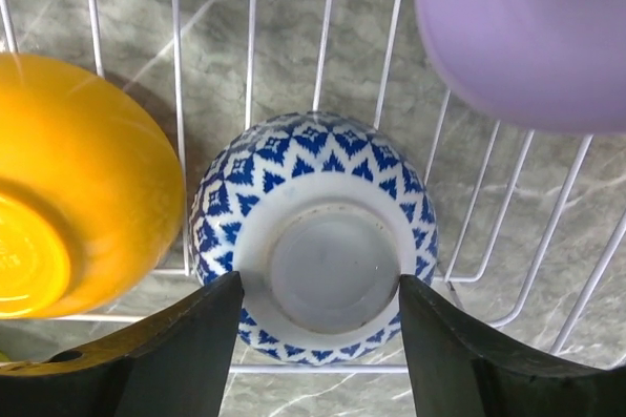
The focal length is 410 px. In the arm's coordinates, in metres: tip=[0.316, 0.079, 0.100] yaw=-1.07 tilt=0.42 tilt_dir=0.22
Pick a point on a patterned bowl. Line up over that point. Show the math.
Patterned bowl: at (311, 206)
Spot straight below the gripper: (318, 284)
Offset right in the image ~ -0.002 m
Offset up in the image ~ 0.028 m
Image right, in the arm's axes = (cos(yaw), sin(yaw)) = (cos(-1.07), sin(-1.07)) = (0.480, -0.877)
Image up, in the arm's axes = (-sin(yaw), cos(yaw)) = (0.877, 0.480)
Move = offset right * image right + offset up * image up = -0.002 * (0.480, -0.877) + 0.028 * (0.877, 0.480) = (0.024, 0.015) m
New position = tip + move = (0.316, 0.079) + (0.024, 0.015) = (0.340, 0.094) m
Length of the move = sqrt(0.024**2 + 0.015**2) = 0.028 m
Lined up to begin with (within 0.02 m)? 0.028 >= 0.02, so no
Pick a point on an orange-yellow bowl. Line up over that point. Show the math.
Orange-yellow bowl: at (87, 185)
Spot straight below the gripper: (318, 284)
Offset right in the image ~ -0.077 m
Offset up in the image ~ 0.036 m
Image right, in the arm's axes = (cos(yaw), sin(yaw)) = (cos(-1.07), sin(-1.07)) = (0.480, -0.877)
Image up, in the arm's axes = (-sin(yaw), cos(yaw)) = (0.877, 0.480)
Move = offset right * image right + offset up * image up = -0.077 * (0.480, -0.877) + 0.036 * (0.877, 0.480) = (-0.005, 0.085) m
New position = tip + move = (0.316, 0.079) + (-0.005, 0.085) = (0.311, 0.164) m
Length of the move = sqrt((-0.005)**2 + 0.085**2) = 0.085 m
Lined up to begin with (within 0.02 m)? 0.085 >= 0.02, so no
